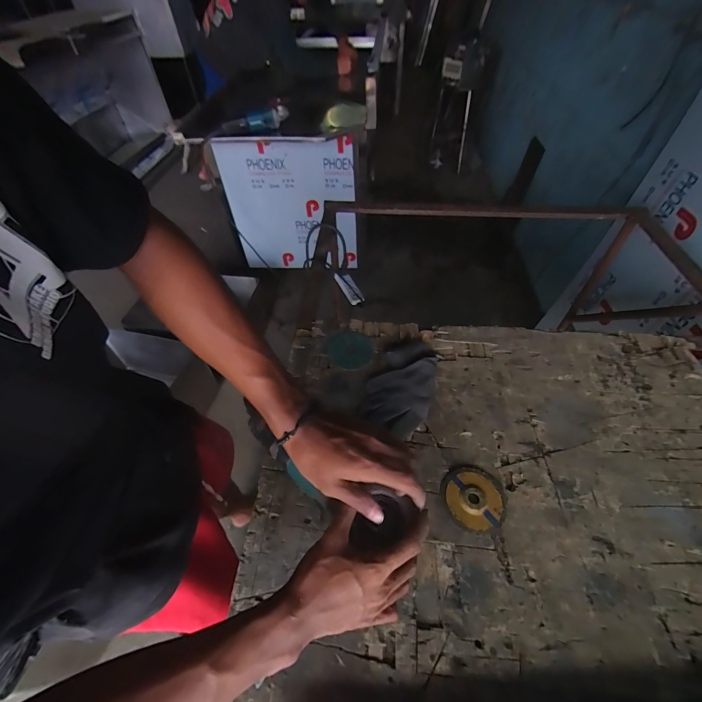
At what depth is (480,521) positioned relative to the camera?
47.1 cm

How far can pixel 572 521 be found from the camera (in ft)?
1.546

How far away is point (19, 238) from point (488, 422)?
59.7 cm

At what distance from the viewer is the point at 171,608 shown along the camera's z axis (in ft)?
1.482

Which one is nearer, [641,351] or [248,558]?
[248,558]

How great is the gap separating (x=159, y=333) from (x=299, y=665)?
1346mm

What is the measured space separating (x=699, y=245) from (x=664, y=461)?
778mm

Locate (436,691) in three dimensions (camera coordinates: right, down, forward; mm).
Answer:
(90, 357, 358)

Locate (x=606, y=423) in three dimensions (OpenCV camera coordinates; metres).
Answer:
(0.421, 0.119, 0.563)

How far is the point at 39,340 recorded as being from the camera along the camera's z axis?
0.241m

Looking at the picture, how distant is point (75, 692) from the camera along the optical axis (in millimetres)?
257

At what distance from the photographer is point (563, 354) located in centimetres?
64.5

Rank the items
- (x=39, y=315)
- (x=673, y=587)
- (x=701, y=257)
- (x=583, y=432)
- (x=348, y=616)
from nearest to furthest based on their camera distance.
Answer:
(x=39, y=315)
(x=348, y=616)
(x=673, y=587)
(x=583, y=432)
(x=701, y=257)

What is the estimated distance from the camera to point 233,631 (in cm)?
29.6

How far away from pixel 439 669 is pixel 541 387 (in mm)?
436

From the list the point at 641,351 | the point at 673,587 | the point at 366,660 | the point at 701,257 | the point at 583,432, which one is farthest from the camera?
the point at 701,257

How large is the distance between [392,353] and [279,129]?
129.2 cm

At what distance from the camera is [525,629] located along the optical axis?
39.5cm

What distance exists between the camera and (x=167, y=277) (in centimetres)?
33.7

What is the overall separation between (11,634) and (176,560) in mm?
171

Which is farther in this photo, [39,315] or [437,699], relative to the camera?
[437,699]

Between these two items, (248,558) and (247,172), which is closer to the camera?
(248,558)

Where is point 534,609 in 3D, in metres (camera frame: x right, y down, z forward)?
(0.219, 0.309, 0.408)
